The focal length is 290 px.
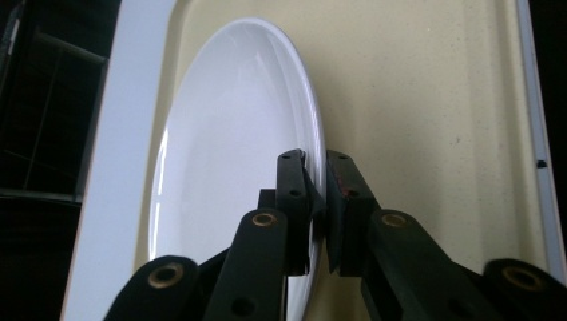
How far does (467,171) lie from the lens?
117 mm

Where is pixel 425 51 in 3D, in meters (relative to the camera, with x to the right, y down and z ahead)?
(0.068, -0.053, 0.138)

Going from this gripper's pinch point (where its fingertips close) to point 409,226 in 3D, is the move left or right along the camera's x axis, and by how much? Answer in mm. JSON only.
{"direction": "right", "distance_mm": 19}

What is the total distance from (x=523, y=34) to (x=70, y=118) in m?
1.708

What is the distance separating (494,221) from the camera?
0.108m

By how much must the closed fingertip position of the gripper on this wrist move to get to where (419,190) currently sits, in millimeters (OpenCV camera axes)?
(50, 7, 15)

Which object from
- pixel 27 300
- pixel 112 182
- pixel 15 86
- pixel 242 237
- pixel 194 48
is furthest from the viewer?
pixel 27 300

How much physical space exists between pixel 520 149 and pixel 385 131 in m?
0.054

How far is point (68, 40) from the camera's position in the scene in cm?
132.1

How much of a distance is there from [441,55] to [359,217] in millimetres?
101

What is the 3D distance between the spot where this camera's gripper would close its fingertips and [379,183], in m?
0.046

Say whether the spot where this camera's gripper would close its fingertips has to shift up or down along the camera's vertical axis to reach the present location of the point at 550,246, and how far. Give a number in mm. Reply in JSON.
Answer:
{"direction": "down", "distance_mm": 23}

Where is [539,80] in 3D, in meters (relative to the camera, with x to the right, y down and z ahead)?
(0.096, -0.031, 0.108)

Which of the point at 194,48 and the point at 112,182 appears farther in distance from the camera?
the point at 112,182

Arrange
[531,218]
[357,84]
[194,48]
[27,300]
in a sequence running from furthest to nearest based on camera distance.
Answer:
[27,300]
[194,48]
[357,84]
[531,218]

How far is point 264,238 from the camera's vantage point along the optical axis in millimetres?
65

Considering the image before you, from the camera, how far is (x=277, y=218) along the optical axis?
73 millimetres

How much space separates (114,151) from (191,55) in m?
0.191

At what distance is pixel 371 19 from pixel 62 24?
64.44 inches

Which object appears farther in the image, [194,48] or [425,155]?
[194,48]

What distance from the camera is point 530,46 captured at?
0.111 meters

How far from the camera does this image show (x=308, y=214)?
0.081 meters

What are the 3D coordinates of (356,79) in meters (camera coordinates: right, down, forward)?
(0.040, -0.046, 0.160)

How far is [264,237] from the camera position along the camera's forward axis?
6.5 centimetres

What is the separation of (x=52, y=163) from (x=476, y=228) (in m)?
1.671

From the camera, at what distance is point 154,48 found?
1.209ft

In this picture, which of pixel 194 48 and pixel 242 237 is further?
pixel 194 48
